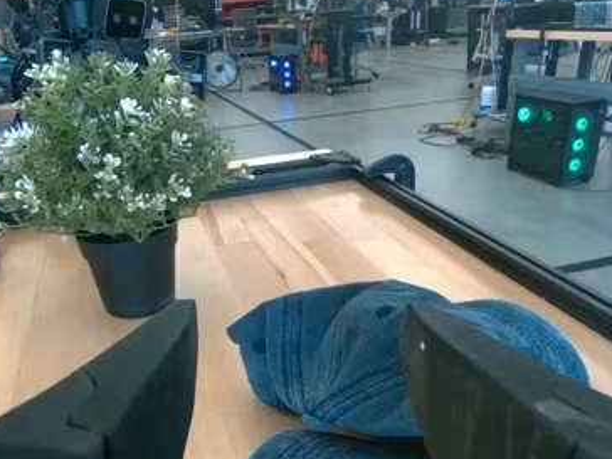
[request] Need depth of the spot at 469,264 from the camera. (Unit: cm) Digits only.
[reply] 55
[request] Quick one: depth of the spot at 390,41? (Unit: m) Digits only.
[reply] 5.23
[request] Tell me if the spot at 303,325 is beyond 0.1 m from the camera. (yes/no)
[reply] yes
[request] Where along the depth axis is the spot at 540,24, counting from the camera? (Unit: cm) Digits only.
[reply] 380
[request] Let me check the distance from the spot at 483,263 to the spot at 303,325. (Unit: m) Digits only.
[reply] 0.32
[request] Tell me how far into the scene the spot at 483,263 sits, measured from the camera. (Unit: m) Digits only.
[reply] 0.55
